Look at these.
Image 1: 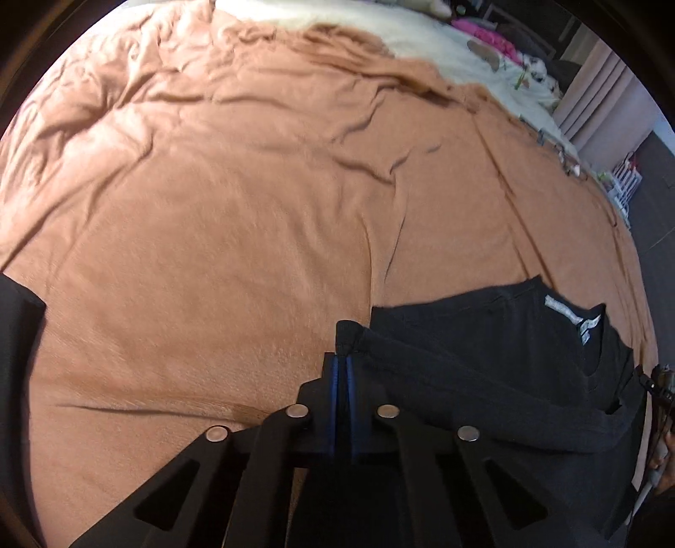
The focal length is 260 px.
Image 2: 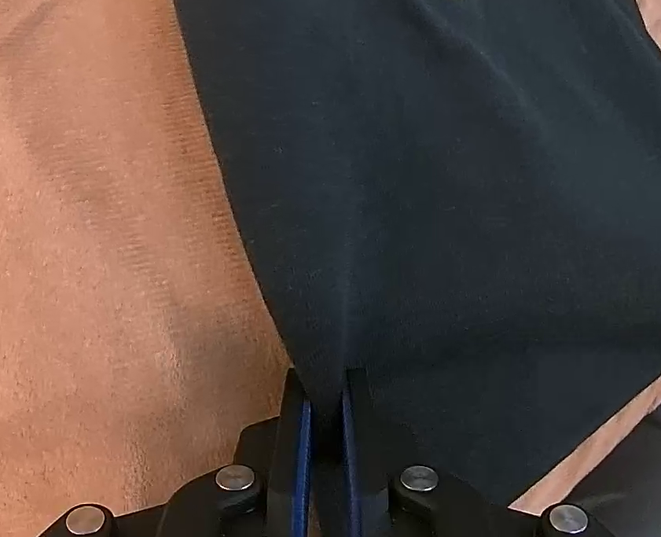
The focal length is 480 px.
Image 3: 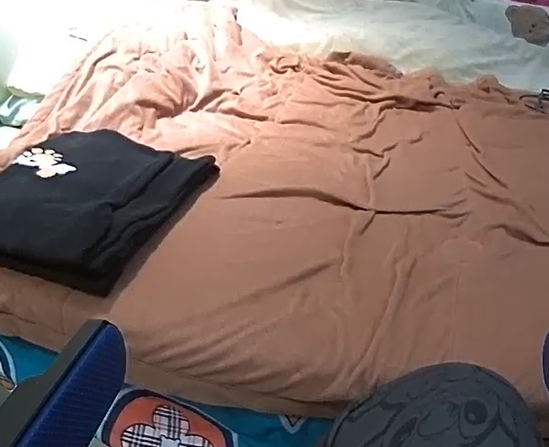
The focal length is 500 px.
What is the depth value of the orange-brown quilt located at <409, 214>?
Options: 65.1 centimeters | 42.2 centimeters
65.1 centimeters

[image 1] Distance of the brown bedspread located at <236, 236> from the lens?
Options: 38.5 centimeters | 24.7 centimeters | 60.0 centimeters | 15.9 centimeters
15.9 centimeters

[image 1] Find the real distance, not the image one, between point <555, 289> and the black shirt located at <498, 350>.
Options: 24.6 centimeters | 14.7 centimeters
14.7 centimeters

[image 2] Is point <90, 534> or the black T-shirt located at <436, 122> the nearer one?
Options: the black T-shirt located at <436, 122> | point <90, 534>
point <90, 534>

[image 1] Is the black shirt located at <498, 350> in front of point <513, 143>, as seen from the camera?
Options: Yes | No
Yes

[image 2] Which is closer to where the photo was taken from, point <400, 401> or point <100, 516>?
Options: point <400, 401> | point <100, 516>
point <100, 516>

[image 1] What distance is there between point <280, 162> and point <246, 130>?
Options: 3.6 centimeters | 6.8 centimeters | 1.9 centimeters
6.8 centimeters

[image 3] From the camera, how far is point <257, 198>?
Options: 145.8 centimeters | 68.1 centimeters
68.1 centimeters

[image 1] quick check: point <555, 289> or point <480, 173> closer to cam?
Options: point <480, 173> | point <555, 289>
point <555, 289>

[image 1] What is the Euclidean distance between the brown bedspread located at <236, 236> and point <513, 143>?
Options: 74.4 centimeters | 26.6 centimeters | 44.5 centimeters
44.5 centimeters

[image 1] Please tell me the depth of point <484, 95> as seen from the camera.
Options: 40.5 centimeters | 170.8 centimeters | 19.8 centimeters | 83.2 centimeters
40.5 centimeters

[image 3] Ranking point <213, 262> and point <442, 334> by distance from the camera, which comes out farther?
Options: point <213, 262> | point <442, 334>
point <213, 262>

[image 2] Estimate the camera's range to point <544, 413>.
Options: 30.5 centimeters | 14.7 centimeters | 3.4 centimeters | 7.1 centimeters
14.7 centimeters

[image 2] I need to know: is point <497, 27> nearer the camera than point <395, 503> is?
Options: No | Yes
No

